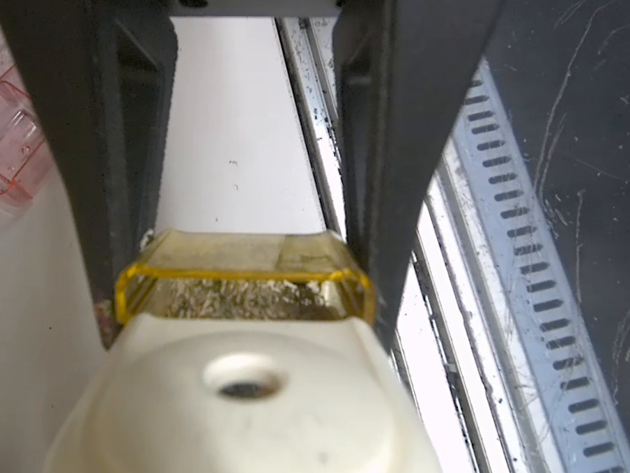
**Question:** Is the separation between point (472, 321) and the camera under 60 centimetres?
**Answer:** Yes.

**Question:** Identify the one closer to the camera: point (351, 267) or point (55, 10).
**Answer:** point (55, 10)

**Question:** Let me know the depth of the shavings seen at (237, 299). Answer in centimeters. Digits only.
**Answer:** 8.9

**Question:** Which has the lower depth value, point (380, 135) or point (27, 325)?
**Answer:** point (380, 135)

